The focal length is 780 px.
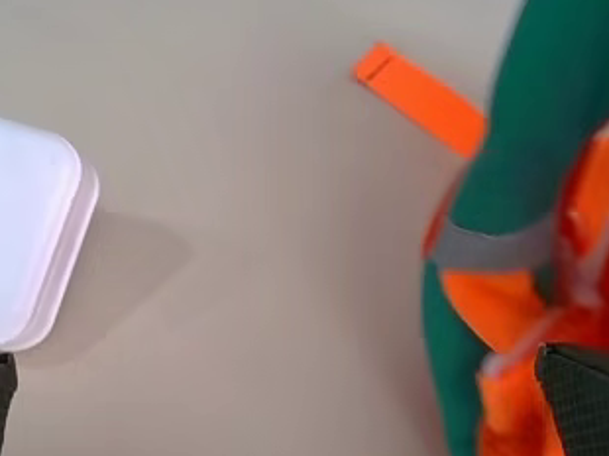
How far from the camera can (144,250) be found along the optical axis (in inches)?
12.63

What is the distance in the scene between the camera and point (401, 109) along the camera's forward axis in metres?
0.407

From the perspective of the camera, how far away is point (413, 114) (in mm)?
404

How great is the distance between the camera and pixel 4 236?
0.863 feet

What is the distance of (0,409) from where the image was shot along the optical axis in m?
0.093

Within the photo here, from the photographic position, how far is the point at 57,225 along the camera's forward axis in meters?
0.267

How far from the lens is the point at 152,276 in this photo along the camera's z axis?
1.019ft

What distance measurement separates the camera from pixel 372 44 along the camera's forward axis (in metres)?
0.455

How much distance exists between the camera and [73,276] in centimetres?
30.9
